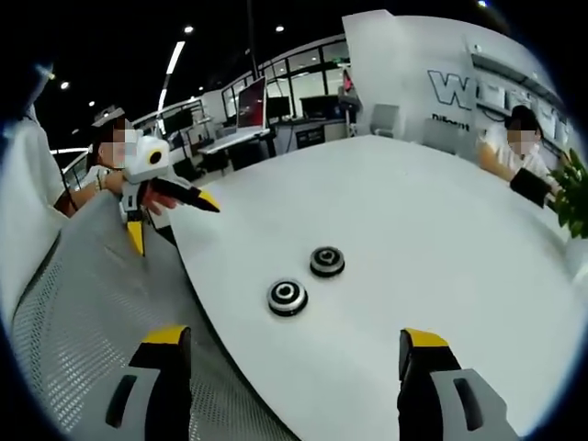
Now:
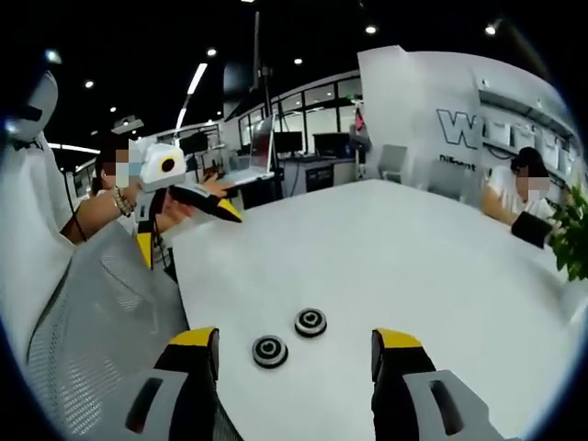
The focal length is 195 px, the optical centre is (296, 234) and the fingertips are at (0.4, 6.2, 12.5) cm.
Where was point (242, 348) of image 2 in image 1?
[255, 296]
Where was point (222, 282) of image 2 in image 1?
[225, 236]
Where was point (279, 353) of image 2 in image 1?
[297, 296]
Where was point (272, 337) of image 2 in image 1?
[288, 280]
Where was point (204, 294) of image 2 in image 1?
[207, 251]
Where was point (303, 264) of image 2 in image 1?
[309, 208]
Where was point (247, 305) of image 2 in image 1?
[255, 252]
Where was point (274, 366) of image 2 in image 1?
[292, 312]
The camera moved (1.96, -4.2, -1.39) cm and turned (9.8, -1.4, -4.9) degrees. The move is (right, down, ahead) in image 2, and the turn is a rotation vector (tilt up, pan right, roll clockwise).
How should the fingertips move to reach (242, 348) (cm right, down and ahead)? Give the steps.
In image 1: (255, 296)
Lens distortion: too large to triangulate
Depth ≈ 22.1 cm
Right of the camera ≈ -7.2 cm
Down from the camera ≈ 15.2 cm
Offset = (right, down, depth) - fingertips = (-7.2, 15.2, 22.1) - (0.4, 6.2, 12.5) = (-7.6, 9.0, 9.6) cm
Would closing now pinch that exact spot? no
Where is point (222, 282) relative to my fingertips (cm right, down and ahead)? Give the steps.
In image 1: (225, 236)
Lens distortion: too large to triangulate
Depth ≈ 34.8 cm
Right of the camera ≈ -14.1 cm
Down from the camera ≈ 9.2 cm
Offset = (right, down, depth) - fingertips = (-14.1, 9.2, 34.8) - (0.4, 6.2, 12.5) = (-14.5, 3.0, 22.3) cm
Would closing now pinch that exact spot? no
